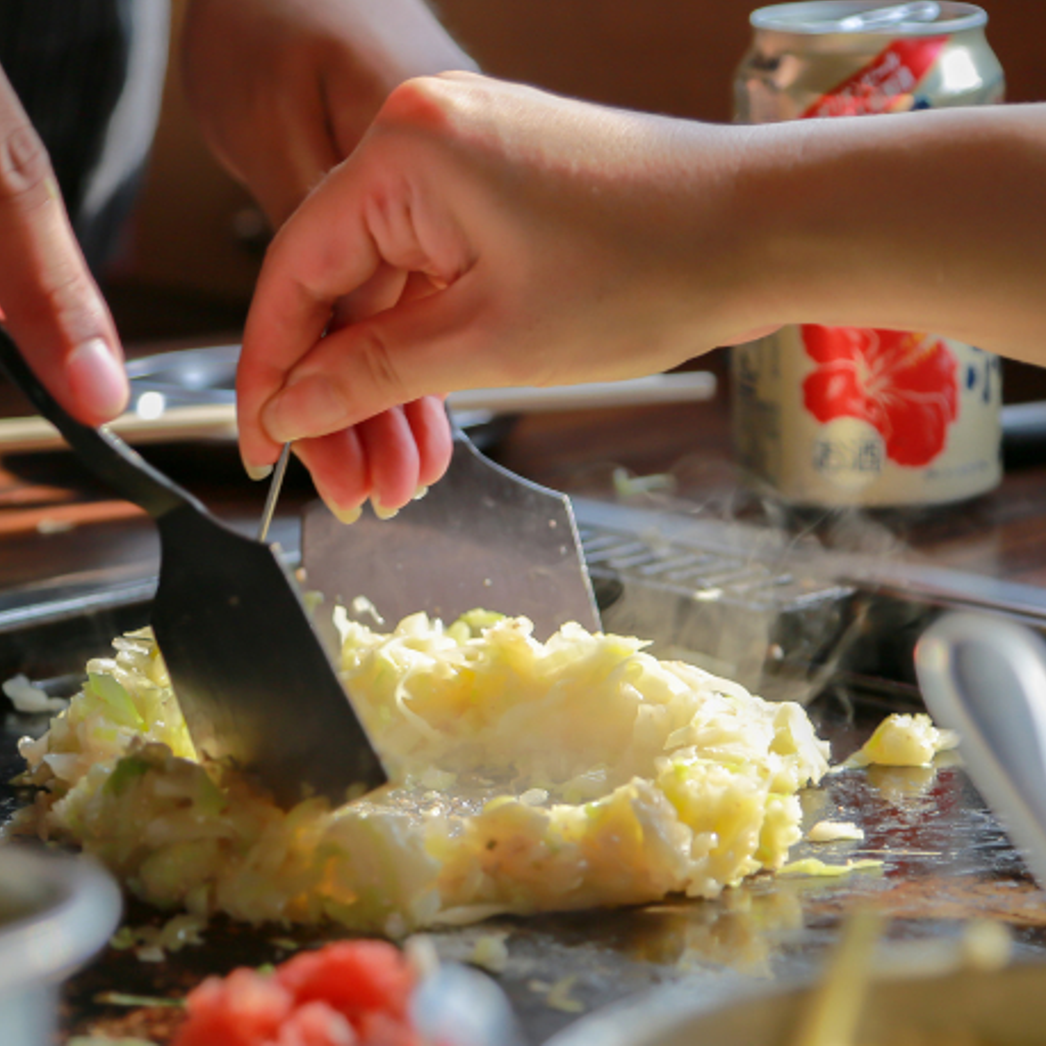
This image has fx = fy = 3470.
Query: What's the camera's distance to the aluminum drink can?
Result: 86.7 cm
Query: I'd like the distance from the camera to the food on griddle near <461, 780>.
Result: 69.6 cm
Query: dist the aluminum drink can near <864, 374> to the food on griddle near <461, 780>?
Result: 21.4 cm
